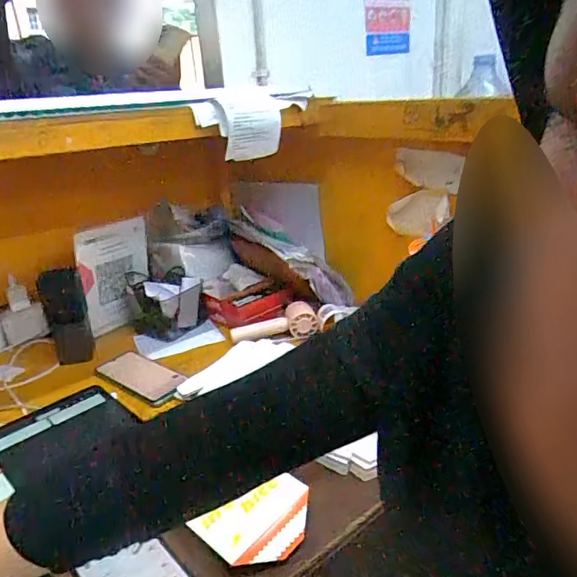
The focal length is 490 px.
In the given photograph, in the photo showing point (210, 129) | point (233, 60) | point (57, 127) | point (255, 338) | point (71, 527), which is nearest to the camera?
point (71, 527)

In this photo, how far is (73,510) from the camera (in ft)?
1.01

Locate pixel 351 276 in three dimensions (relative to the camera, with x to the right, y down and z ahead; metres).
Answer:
(0.117, -0.022, 0.922)

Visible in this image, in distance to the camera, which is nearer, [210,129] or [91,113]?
[91,113]

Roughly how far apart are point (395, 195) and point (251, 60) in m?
0.87

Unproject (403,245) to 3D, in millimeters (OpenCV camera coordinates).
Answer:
(212, -80, 914)

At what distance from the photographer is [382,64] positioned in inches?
66.18

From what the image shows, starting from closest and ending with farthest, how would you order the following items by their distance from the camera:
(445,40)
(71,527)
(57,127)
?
(71,527), (57,127), (445,40)

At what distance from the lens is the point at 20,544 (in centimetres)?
29.8

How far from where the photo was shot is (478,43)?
1.73 metres

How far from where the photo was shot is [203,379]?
74.4cm

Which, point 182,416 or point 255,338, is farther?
point 255,338

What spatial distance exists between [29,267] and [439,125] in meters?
0.82

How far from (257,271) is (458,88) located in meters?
1.25

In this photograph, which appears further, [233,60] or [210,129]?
[233,60]

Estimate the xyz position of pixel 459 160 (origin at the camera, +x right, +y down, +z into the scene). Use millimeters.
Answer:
(242, -182, 698)

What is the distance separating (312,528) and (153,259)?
0.62 meters

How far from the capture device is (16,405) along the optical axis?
741mm

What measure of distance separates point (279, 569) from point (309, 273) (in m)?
0.48

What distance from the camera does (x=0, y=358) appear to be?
0.88 metres

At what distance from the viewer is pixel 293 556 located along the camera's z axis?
1.553 ft

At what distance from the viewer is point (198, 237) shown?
98.5 cm

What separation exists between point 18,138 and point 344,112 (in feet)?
1.55
